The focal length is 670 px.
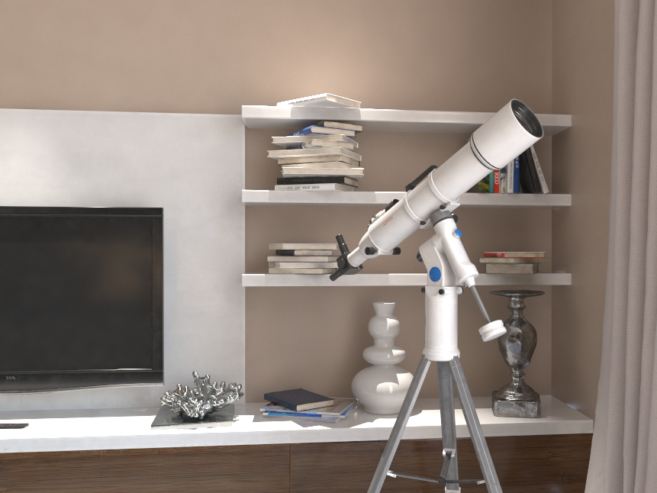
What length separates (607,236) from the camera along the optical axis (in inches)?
92.4

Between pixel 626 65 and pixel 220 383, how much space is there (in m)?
1.86

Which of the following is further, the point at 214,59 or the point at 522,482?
the point at 214,59

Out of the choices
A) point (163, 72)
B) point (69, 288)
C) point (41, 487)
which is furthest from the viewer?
point (163, 72)

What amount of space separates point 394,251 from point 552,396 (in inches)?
52.8

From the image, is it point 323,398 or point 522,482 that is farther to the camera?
point 323,398

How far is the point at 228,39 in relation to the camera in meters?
2.88

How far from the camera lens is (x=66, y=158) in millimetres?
2813

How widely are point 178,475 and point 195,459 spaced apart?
81 mm

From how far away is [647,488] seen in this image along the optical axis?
5.07 feet

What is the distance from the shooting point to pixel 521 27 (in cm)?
291

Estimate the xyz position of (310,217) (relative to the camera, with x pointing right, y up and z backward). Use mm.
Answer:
(-72, 125, -2881)

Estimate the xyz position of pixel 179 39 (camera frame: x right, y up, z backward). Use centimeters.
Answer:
(-61, 86, -287)

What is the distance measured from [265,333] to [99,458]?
2.60ft

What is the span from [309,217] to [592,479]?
1.51 m

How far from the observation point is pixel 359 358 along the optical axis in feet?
9.46

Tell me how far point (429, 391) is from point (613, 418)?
1096 millimetres

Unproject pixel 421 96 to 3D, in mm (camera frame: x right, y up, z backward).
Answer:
(406, 651, -2898)

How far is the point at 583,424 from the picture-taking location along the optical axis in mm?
2452

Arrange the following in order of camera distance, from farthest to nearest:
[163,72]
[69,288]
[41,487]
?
[163,72] > [69,288] > [41,487]

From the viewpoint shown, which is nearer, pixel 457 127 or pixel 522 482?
pixel 522 482

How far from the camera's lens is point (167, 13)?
2.87m

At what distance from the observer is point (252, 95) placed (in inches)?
113
